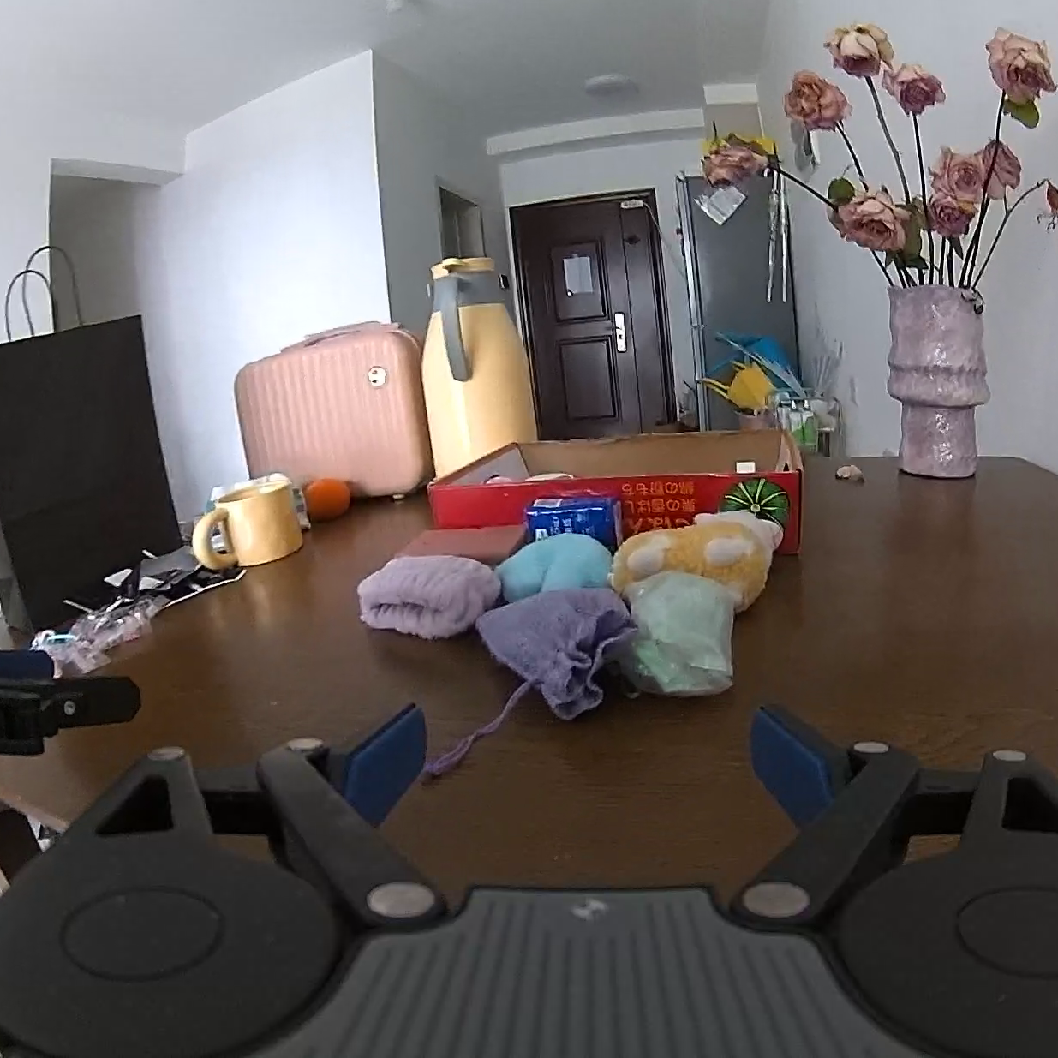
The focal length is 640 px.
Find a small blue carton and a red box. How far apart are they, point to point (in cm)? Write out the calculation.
Small blue carton: at (574, 523), depth ≈ 50.1 cm
Red box: at (620, 487), depth ≈ 51.0 cm
Difference in the image plane ≈ 4.7 cm
Depth difference = 51.0 − 50.1 = 0.9 cm
Total distance = √(difference in the image plane² + depth difference²) = √(4.7² + 0.9²) = 4.8 cm
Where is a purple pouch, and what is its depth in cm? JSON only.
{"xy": [561, 648], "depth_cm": 30.6}
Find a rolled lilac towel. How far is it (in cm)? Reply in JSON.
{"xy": [426, 598], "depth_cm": 40.1}
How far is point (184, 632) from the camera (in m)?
0.47
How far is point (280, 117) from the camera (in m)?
2.44
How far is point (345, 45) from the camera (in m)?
2.16
